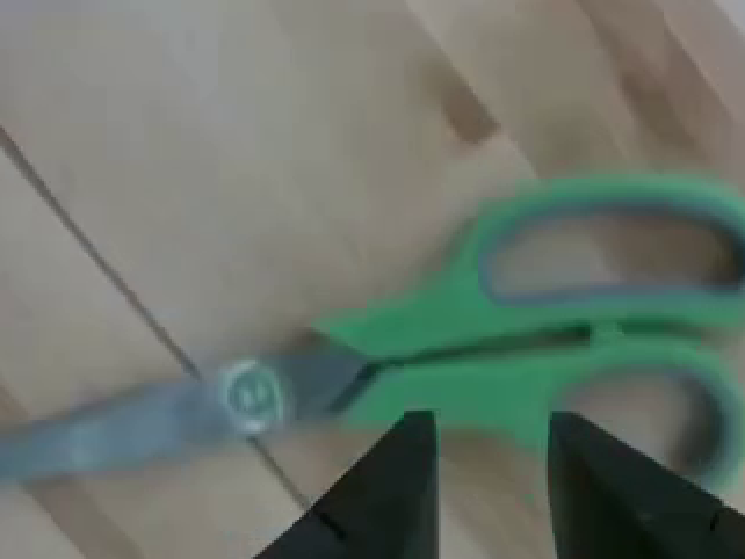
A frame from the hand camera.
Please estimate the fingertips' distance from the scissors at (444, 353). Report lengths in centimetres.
6.1

